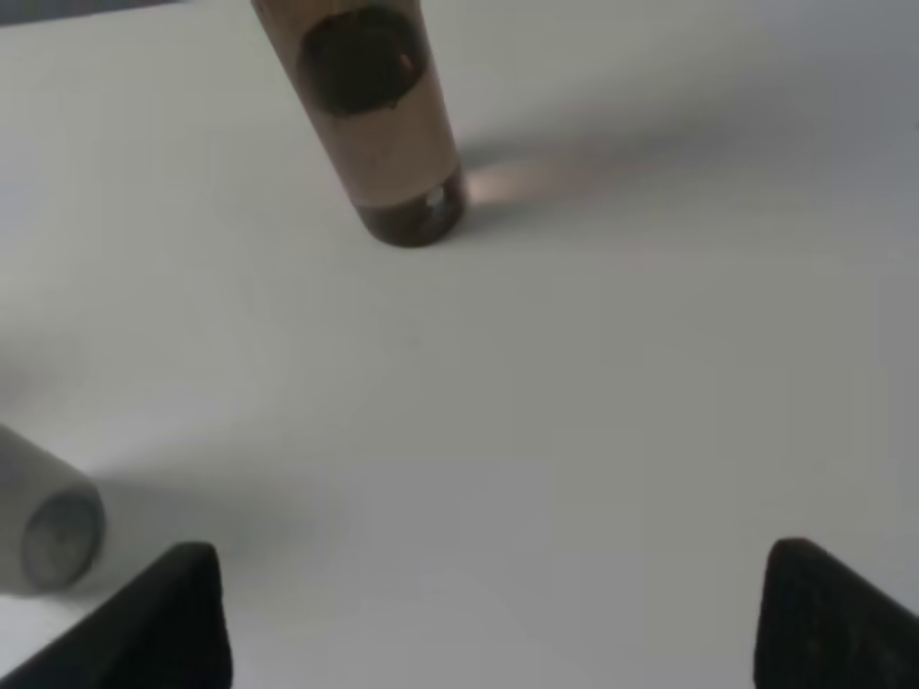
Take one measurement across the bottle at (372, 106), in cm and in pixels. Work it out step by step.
Actual size ~ 6.6 cm
Opposite edges: (317, 134), (435, 74)
Size in pixels = sqrt((435 - 317)**2 + (134 - 74)**2) = 132 px
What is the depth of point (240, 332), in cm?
49.6
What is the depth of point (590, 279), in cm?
47.6
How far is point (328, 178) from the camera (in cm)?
54.8
